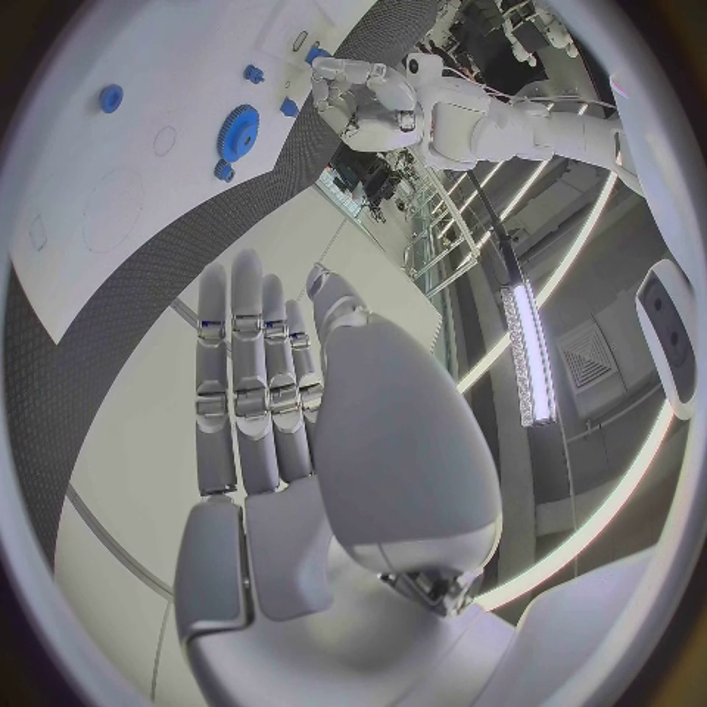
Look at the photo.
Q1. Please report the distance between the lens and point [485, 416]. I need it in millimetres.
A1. 2023

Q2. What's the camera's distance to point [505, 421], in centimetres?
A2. 178

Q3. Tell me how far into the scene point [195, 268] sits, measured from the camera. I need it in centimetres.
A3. 28

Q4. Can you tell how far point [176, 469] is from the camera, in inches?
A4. 23

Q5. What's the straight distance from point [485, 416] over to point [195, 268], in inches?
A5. 107

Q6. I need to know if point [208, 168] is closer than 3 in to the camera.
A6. No.

